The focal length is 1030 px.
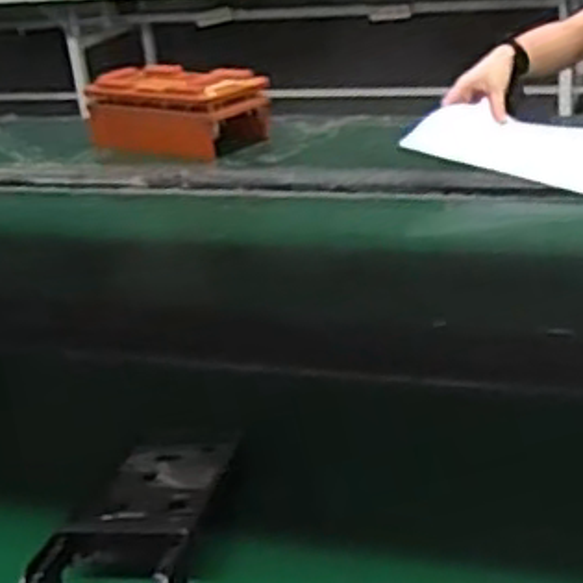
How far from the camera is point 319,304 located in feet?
3.29

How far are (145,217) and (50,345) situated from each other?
0.34 metres

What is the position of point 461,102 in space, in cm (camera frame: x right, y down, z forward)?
(21.4, -23.8, 129.6)

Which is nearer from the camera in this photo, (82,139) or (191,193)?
(191,193)

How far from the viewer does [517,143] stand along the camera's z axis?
123.7cm

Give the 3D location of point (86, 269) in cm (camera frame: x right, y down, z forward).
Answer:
(-20.6, -2.2, 104.6)

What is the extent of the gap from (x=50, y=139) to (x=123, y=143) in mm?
166

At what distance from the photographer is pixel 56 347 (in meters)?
0.92

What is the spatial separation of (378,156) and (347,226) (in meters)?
0.12

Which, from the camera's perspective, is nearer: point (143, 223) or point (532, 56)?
point (143, 223)

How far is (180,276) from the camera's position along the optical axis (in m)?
1.04

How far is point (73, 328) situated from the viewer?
37.51 inches

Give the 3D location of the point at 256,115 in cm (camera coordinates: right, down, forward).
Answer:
(-4.9, -24.8, 146.2)

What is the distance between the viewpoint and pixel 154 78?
1506 mm

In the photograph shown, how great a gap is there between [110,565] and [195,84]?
0.96 meters

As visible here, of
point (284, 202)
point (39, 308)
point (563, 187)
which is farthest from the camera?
point (284, 202)

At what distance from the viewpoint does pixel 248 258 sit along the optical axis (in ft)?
3.52

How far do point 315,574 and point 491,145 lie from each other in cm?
77.8

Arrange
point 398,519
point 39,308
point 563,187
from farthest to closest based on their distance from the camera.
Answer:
1. point 563,187
2. point 39,308
3. point 398,519

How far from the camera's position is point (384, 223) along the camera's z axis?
1.18m

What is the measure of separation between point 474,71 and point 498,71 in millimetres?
31

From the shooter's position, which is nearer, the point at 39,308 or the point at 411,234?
the point at 39,308

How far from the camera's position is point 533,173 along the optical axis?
3.840 feet
